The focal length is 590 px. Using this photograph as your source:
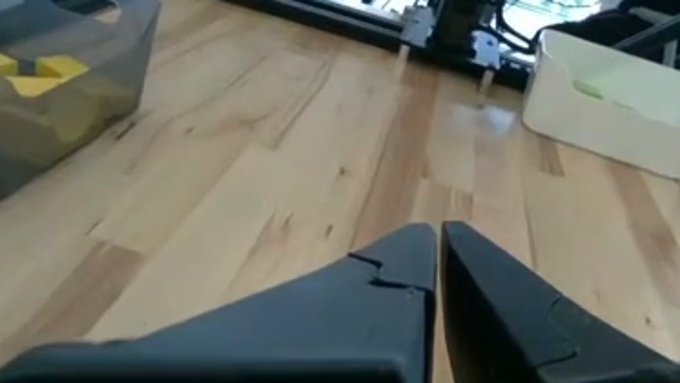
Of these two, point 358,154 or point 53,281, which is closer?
point 53,281

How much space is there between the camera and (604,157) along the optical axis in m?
0.596

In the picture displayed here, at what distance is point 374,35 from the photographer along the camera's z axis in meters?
0.732

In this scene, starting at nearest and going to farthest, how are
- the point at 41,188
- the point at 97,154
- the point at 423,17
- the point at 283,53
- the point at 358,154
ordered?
the point at 41,188 → the point at 97,154 → the point at 358,154 → the point at 283,53 → the point at 423,17

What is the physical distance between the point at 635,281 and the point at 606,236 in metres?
0.053

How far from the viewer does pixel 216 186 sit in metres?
0.398

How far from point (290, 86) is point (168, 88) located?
0.116 metres

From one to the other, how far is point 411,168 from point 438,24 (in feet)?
1.022

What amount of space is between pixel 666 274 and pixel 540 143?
0.199 m

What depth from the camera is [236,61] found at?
58.7 cm

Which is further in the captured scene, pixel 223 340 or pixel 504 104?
pixel 504 104

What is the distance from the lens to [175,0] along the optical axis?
0.703 meters

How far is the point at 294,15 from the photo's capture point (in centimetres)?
74.2

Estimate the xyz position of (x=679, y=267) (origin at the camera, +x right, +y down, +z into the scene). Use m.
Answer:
(0.263, 0.059, 0.442)

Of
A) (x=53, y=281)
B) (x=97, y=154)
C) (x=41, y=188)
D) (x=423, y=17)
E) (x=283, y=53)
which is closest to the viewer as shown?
(x=53, y=281)

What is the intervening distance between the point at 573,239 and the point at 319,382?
445mm

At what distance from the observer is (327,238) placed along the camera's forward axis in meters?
0.378

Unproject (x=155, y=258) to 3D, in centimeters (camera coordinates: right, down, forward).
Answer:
(-9.8, 3.5, 32.8)

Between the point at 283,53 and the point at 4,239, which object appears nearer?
the point at 4,239

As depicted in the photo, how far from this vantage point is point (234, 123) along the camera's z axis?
0.478 metres

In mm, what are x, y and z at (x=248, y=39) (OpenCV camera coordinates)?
(-99, -168, 646)

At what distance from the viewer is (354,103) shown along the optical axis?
1.857 feet

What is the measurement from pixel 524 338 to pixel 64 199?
0.338m
